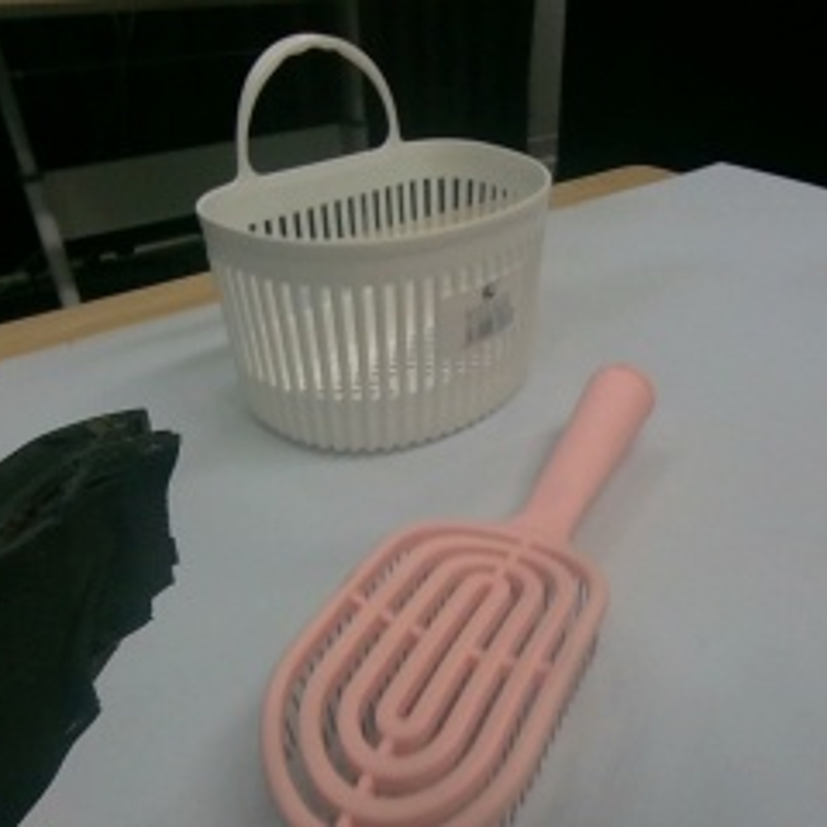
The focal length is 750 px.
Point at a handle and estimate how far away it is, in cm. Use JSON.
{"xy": [611, 408], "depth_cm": 30.5}
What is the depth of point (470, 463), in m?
0.329
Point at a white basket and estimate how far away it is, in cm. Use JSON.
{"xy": [373, 246], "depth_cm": 27.2}
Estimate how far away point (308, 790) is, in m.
0.193
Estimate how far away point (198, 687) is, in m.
0.233
